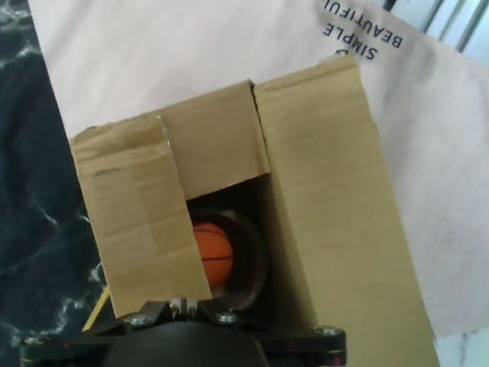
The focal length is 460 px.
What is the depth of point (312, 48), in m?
0.422
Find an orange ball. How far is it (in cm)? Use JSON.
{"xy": [212, 240], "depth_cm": 34.8}
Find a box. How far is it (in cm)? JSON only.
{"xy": [277, 137], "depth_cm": 26.9}
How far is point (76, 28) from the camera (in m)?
0.403
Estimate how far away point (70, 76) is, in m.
0.400
